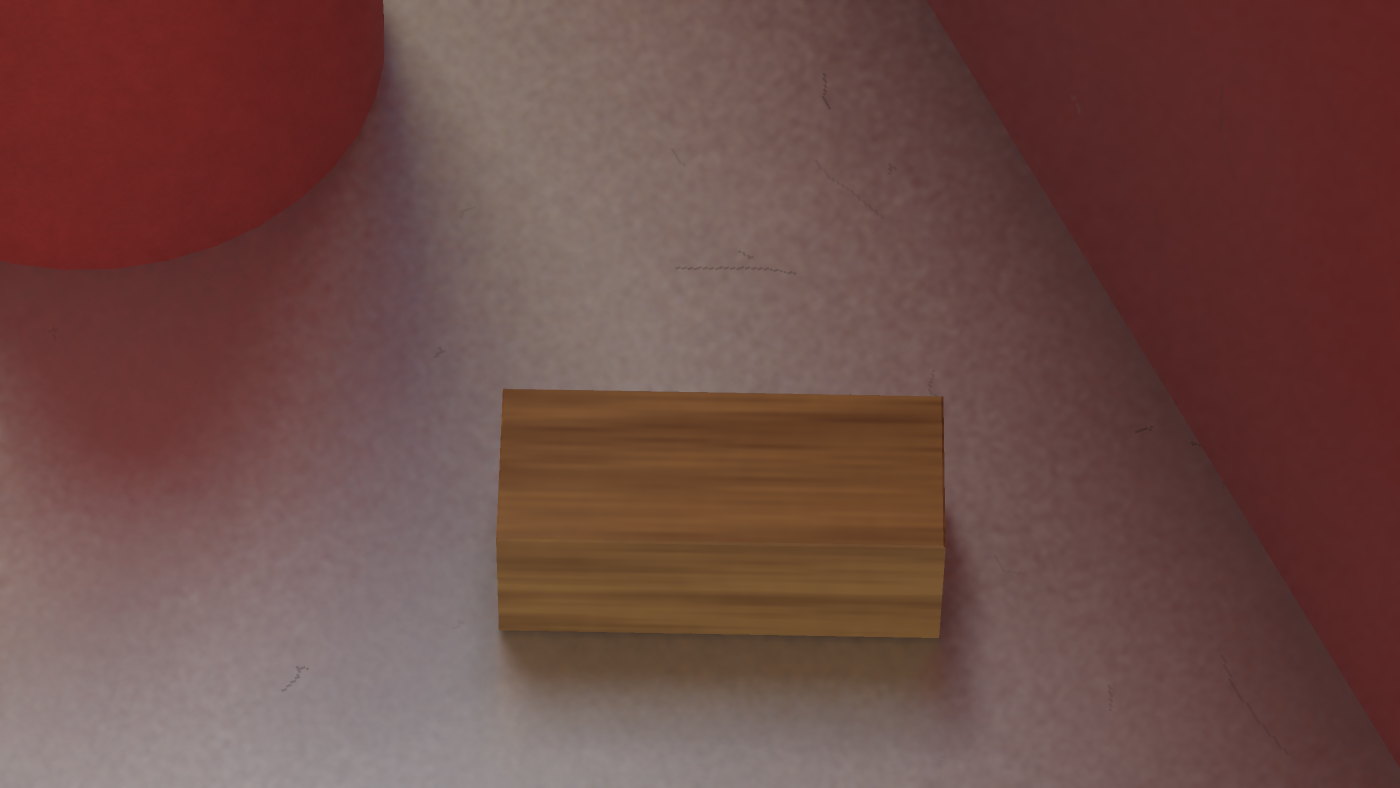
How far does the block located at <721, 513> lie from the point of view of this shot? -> 78.8cm
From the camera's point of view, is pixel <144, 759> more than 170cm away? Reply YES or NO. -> NO
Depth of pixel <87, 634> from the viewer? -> 80.1cm
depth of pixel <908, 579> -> 79.1cm
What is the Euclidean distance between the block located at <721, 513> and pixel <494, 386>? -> 5.4cm
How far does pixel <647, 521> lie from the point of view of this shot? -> 78.7cm
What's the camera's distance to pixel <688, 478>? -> 79.2cm
